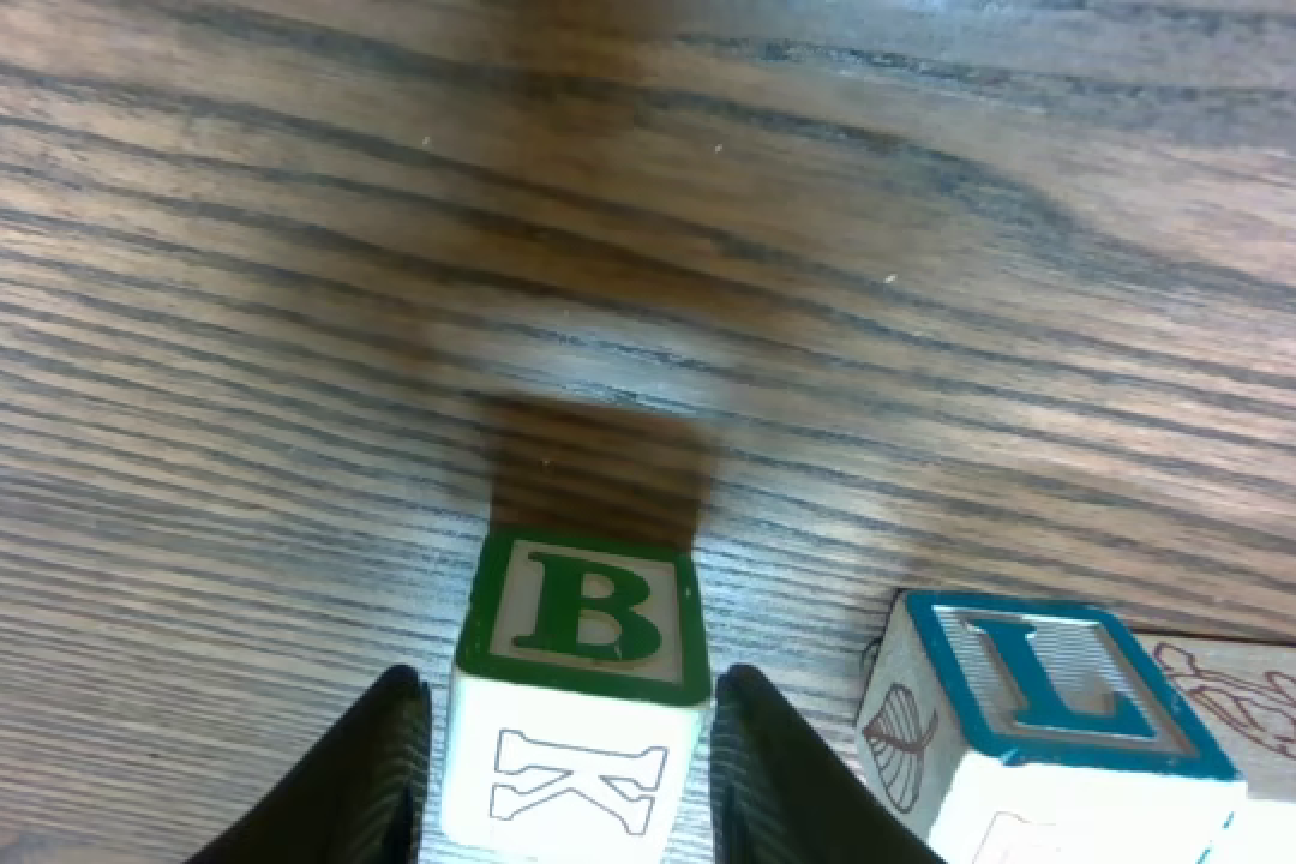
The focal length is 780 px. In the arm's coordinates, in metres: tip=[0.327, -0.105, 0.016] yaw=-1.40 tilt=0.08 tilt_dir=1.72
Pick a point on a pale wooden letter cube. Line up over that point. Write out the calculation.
Pale wooden letter cube: at (582, 680)
Spot straight below the gripper: (551, 709)
Offset right in the picture ≈ 0.004 m
Offset up in the picture ≈ 0.011 m
Picture right, in the arm's axes = (cos(yaw), sin(yaw)) = (cos(-1.40), sin(-1.40)) = (0.170, -0.985)
Picture up, in the arm's axes = (-sin(yaw), cos(yaw)) = (0.985, 0.170)
Move = offset right * picture right + offset up * picture up = 0.004 * (0.170, -0.985) + 0.011 * (0.985, 0.170) = (0.012, -0.002) m
Target = tip + move = (0.327, -0.105) + (0.012, -0.002) = (0.339, -0.107) m
Length of the move = sqrt(0.012^2 + (-0.002)^2) = 0.012 m
Lined up already (within 0.02 m)? 0.012 < 0.02, so yes
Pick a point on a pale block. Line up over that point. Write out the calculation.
Pale block: at (1254, 685)
Spot straight below the gripper: (551, 709)
Offset right in the picture ≈ 0.092 m
Offset up in the picture ≈ -0.002 m
Picture right, in the arm's axes = (cos(yaw), sin(yaw)) = (cos(-1.40), sin(-1.40)) = (0.170, -0.985)
Picture up, in the arm's axes = (-sin(yaw), cos(yaw)) = (0.985, 0.170)
Move = offset right * picture right + offset up * picture up = 0.092 * (0.170, -0.985) + (-0.002) * (0.985, 0.170) = (0.014, -0.091) m
Target = tip + move = (0.327, -0.105) + (0.014, -0.091) = (0.341, -0.196) m
Length of the move = sqrt(0.014^2 + (-0.091)^2) = 0.092 m
Lined up already (within 0.02 m)? 0.092 >= 0.02, so no
